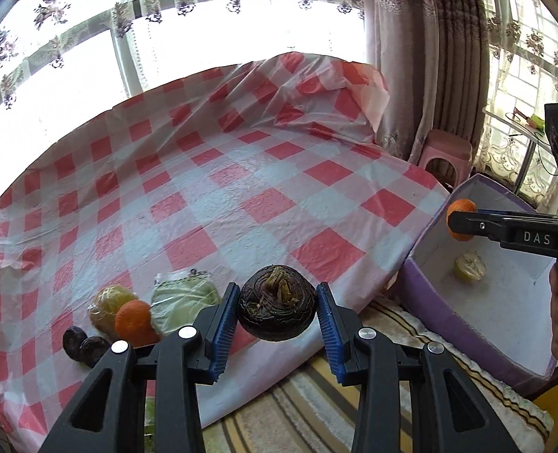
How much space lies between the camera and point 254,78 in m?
0.478

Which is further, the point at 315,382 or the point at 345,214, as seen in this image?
the point at 345,214

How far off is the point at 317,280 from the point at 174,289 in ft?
0.424

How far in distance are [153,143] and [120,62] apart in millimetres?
333

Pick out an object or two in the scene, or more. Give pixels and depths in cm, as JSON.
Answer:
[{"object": "checked counter", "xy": [221, 193], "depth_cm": 33.6}, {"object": "dark round fruit", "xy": [277, 302], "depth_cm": 10.4}]

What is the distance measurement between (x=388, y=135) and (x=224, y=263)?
43.64 inches

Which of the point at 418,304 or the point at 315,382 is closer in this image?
the point at 315,382

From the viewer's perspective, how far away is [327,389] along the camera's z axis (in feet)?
0.457

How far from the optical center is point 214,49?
1.787 feet

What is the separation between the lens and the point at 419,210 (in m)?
0.262

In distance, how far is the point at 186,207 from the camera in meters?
0.324

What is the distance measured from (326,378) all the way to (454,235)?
0.166 metres

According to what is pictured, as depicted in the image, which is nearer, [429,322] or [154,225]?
[429,322]

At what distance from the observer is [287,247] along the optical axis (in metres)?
0.247

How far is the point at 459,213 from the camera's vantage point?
0.510 feet

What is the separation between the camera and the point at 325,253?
0.235m

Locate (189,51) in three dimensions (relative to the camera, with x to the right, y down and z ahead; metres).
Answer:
(-0.267, -0.523, 0.510)

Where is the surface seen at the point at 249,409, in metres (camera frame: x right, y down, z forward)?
(-0.023, 0.139, 0.136)
